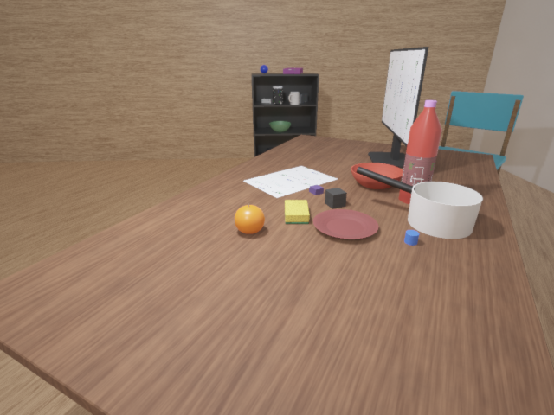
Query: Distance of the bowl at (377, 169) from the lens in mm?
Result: About 1246 mm
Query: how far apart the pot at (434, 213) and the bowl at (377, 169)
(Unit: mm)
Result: About 444 mm
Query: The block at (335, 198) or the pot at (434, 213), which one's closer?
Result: The pot
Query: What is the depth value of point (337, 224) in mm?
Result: About 909 mm
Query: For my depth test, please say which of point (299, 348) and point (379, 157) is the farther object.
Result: Point (379, 157)
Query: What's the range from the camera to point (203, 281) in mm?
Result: About 687 mm
